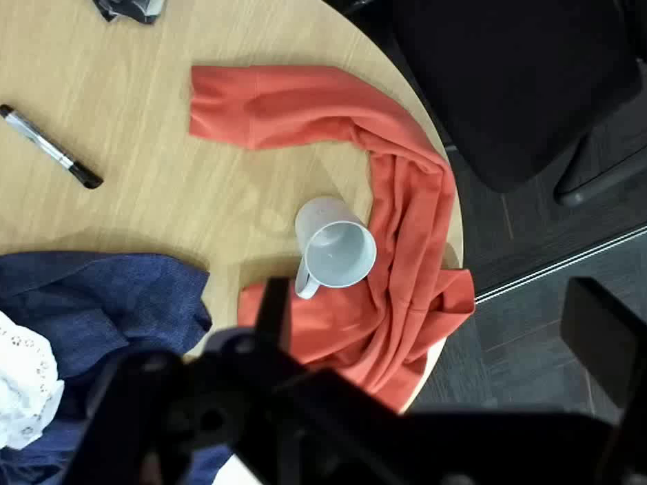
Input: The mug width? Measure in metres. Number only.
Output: 0.102
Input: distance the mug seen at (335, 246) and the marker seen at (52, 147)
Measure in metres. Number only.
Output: 0.376
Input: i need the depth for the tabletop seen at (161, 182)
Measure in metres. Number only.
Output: 0.681
